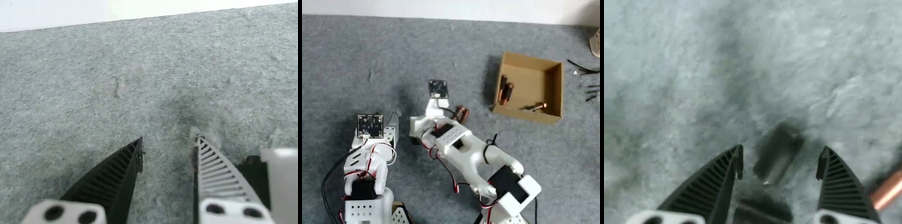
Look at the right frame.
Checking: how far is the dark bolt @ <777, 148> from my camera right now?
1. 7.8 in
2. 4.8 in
2
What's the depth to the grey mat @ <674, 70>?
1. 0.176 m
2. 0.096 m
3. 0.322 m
1
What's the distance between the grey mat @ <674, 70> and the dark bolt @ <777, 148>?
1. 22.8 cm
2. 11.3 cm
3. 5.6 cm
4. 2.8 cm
2
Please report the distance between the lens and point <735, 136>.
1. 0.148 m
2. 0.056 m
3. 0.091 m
1
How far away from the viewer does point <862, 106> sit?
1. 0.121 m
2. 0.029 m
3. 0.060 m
1
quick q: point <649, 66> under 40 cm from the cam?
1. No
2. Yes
2
